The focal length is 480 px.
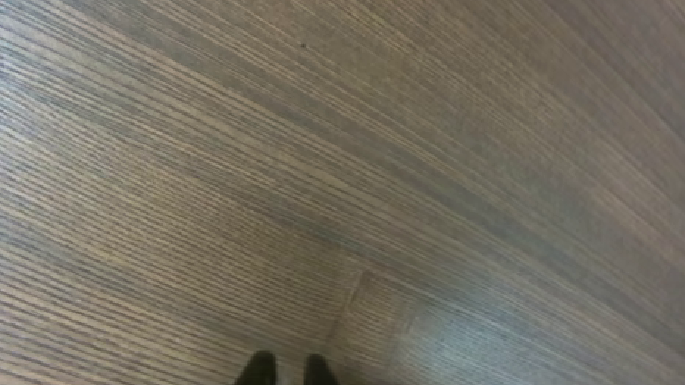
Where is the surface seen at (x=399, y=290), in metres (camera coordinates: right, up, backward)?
(0.027, -0.048, -0.235)

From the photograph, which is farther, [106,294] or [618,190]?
[618,190]

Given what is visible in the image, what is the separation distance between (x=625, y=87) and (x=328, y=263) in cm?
24.4

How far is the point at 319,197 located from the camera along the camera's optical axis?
0.215 meters

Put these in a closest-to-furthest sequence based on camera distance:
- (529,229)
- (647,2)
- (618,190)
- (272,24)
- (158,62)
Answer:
(158,62) < (272,24) < (529,229) < (618,190) < (647,2)

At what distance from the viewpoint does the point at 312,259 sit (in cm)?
21.2

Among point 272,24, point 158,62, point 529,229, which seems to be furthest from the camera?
point 529,229

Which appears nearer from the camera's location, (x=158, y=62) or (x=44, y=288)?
(x=44, y=288)

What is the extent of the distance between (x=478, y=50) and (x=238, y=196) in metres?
0.156

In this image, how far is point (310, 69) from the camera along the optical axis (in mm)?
214

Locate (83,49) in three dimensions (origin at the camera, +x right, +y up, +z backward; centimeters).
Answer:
(-9.5, 5.3, -16.7)

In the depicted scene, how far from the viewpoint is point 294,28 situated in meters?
0.211

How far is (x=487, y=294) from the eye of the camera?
0.265 meters

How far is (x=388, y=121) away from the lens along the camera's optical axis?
23.5 cm

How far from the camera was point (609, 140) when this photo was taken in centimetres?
32.1

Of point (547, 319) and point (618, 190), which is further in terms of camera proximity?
point (618, 190)

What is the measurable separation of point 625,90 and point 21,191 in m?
0.350

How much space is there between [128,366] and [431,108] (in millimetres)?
183

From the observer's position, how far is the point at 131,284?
0.173 meters

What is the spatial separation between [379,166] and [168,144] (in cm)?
9.9

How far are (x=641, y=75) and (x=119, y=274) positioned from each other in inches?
13.65

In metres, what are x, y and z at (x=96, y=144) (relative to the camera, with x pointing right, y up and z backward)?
(-0.091, 0.018, -0.168)

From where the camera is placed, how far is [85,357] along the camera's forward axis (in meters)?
0.164
